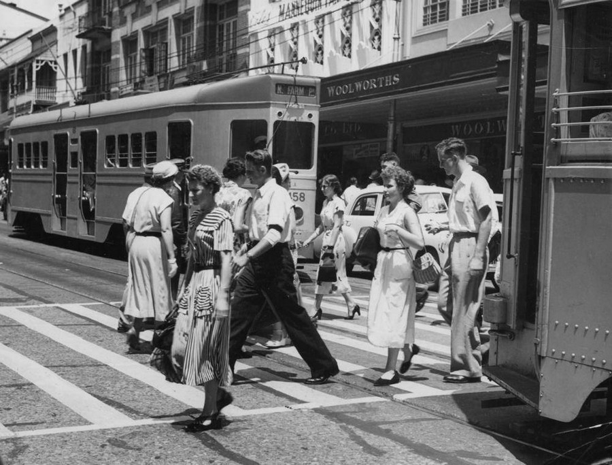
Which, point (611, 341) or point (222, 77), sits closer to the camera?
point (611, 341)

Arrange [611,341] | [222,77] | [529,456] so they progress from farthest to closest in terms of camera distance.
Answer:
[222,77]
[529,456]
[611,341]

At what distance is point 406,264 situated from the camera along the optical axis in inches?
293

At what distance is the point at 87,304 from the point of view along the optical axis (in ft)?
38.8

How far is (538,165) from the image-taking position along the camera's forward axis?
225 inches

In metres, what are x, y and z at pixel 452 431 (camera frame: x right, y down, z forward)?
(0.97, 1.32, 5.97)

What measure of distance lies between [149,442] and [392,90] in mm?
16032

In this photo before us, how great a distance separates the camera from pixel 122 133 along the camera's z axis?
60.7ft

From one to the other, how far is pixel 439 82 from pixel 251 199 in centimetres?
1179

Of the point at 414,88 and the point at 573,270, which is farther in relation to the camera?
the point at 414,88

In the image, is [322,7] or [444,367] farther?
[322,7]

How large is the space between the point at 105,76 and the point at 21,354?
3815 cm

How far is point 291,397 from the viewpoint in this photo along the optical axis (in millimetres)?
6879

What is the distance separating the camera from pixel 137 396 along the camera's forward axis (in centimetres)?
683

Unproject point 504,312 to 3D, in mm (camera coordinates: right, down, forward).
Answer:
(1254, 503, 5723)

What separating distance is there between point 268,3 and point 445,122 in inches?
405

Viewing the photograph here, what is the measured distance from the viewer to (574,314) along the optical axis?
479 cm

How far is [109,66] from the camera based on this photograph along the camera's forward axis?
44.2 m

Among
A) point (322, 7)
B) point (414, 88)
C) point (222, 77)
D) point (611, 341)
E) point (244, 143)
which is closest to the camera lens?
point (611, 341)

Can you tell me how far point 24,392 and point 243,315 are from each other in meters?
1.76

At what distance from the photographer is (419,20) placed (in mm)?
22578

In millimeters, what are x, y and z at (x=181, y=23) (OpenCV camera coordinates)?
(-5173, -8702, 37719)

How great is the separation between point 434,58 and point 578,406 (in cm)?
1514
